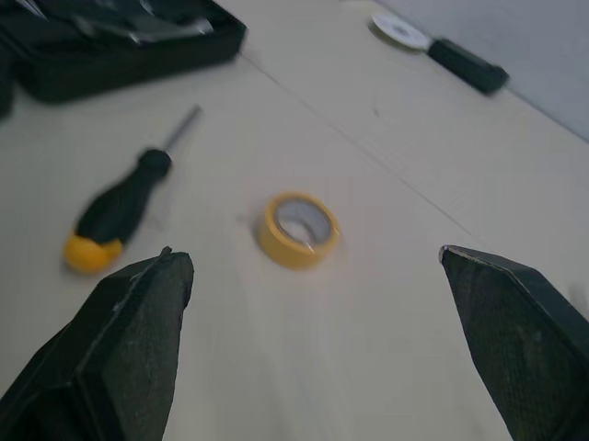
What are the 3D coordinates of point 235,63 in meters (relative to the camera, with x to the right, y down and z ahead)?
(-0.058, -0.152, 0.363)

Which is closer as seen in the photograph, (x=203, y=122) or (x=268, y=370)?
(x=268, y=370)

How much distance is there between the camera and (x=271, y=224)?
227mm

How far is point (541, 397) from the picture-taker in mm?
62

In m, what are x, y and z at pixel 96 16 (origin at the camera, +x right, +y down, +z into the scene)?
(-0.153, -0.155, 0.285)

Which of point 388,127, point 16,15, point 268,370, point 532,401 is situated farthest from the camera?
point 388,127

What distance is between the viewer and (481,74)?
56.5 cm

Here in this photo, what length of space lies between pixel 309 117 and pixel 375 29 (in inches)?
12.53

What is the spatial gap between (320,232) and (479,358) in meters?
0.163

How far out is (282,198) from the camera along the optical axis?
0.791 ft

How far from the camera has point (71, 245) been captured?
0.178 m

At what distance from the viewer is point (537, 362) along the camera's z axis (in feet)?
0.208

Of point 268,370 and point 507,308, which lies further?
point 268,370

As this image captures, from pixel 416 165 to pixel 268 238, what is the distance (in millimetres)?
201

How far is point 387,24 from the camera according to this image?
1.912 ft

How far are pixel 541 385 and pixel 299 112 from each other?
316 mm

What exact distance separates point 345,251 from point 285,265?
48 millimetres

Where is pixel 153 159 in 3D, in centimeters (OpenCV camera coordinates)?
(-8.4, -3.5, 22.1)

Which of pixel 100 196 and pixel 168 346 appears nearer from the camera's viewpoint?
pixel 168 346

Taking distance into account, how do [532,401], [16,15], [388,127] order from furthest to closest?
[388,127], [16,15], [532,401]

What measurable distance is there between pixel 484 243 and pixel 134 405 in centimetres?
32.2

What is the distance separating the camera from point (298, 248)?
22.6 cm

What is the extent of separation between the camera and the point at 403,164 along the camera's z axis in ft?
1.160
